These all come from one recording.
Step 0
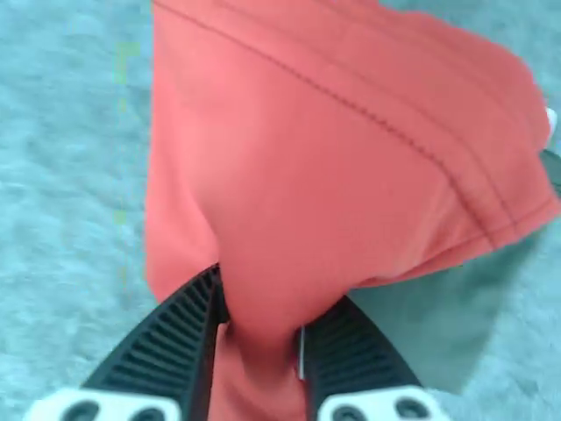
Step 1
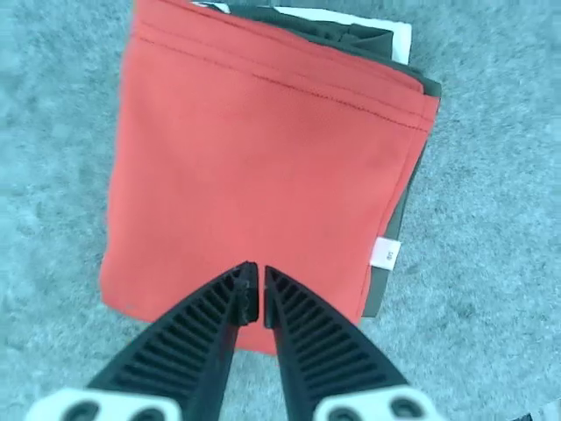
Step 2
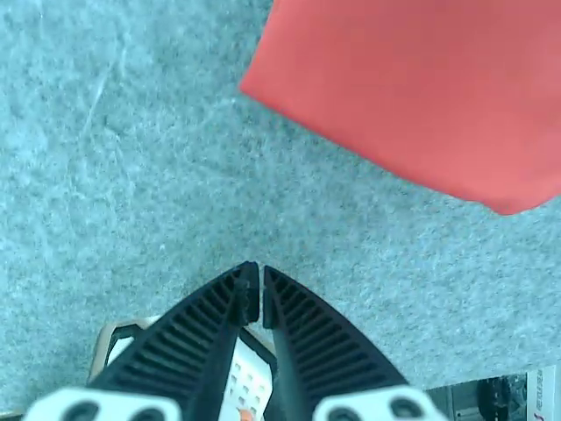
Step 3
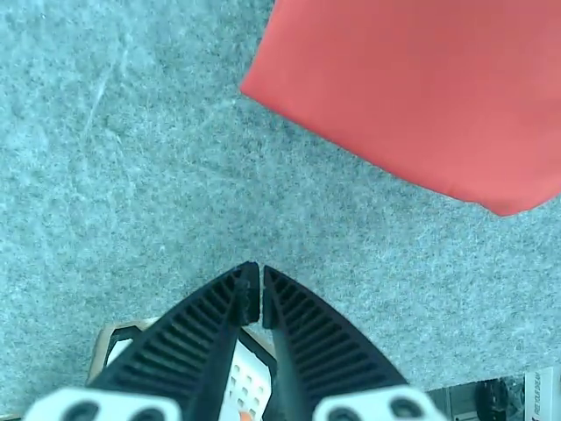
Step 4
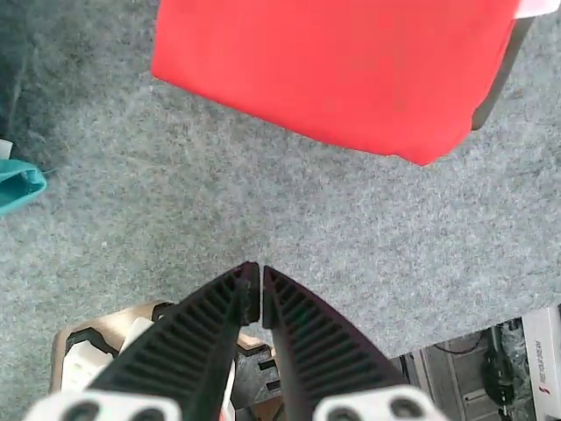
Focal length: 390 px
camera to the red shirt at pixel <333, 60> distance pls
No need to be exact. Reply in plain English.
It's 7 inches away.
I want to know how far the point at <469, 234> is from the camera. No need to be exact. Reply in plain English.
Around 10 inches.
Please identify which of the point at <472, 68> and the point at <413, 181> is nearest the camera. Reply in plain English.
The point at <472, 68>, by the look of it.
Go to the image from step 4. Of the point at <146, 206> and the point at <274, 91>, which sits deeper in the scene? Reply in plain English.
The farther one is the point at <146, 206>.
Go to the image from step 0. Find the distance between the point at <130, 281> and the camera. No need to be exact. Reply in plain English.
Close to 10 inches.
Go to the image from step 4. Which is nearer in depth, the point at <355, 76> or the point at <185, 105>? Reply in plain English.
The point at <355, 76> is closer.
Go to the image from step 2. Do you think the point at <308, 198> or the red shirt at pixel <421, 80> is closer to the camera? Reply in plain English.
The red shirt at pixel <421, 80> is nearer.
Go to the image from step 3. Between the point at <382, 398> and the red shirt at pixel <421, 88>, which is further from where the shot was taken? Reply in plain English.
The red shirt at pixel <421, 88> is further away.
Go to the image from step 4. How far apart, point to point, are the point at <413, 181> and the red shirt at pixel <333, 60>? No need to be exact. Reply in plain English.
Roughly 4 inches in a straight line.
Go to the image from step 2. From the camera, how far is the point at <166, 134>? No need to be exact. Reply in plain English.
It's about 8 inches away.
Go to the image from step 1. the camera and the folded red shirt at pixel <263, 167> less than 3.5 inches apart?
nope
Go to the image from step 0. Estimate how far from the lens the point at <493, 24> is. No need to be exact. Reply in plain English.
Looks like 9 inches.
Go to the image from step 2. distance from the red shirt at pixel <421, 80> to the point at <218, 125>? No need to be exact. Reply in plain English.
Estimated: 4 inches.
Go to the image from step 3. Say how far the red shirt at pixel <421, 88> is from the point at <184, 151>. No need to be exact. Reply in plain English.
The distance is about 5 inches.
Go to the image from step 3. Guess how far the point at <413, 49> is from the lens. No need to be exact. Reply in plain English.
Somewhere near 7 inches.
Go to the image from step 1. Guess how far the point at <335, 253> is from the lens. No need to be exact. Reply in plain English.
Its depth is about 9 inches.
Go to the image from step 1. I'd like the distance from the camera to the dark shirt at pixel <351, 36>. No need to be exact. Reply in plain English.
8 inches from the camera.
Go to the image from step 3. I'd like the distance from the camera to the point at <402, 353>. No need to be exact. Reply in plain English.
10 inches or so.
